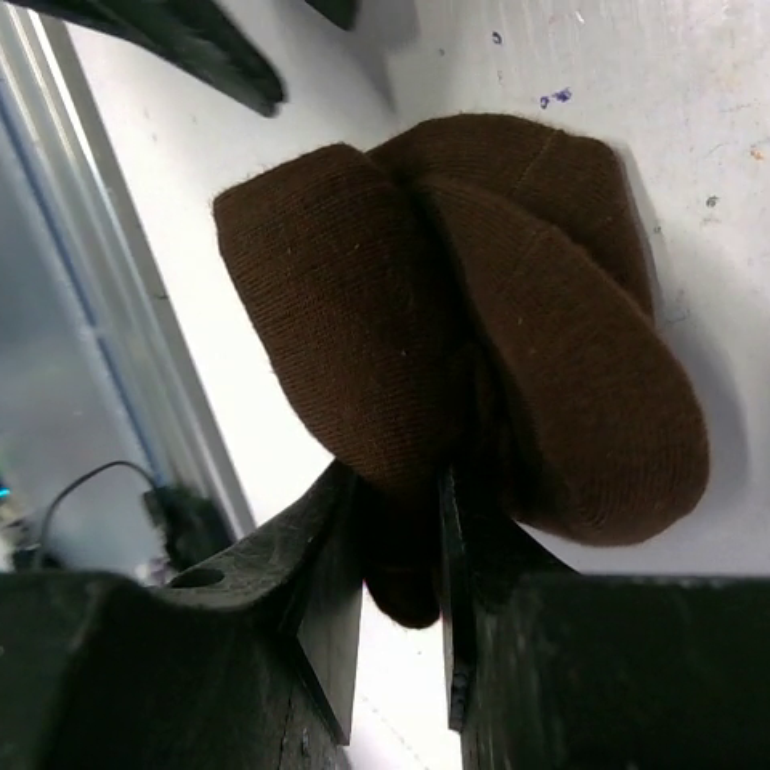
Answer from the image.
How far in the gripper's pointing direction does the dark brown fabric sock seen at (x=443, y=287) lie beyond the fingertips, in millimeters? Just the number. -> 9
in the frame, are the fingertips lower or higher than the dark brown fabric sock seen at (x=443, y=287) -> lower
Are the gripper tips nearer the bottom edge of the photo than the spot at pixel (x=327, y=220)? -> yes
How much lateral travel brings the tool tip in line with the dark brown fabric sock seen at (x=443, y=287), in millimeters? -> right: 8
